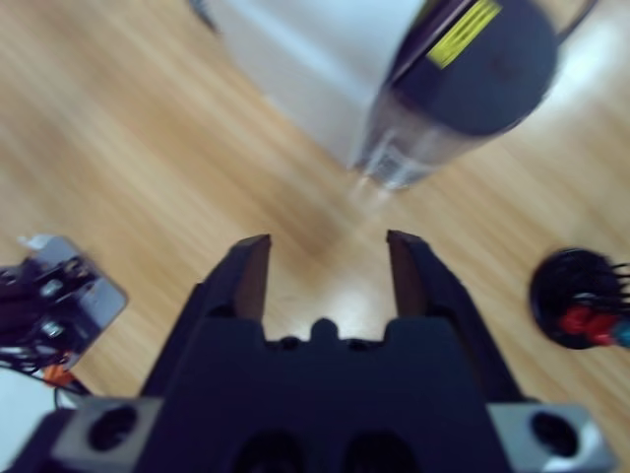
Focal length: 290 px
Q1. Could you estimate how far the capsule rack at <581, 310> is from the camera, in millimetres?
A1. 281 millimetres

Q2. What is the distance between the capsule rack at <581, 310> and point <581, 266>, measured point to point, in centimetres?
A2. 5.7 centimetres

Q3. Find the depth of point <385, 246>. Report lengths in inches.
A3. 12.7 inches

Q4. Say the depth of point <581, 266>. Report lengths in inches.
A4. 12.2 inches

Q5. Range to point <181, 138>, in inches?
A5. 12.7 inches

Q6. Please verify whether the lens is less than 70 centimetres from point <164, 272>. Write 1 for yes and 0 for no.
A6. 1

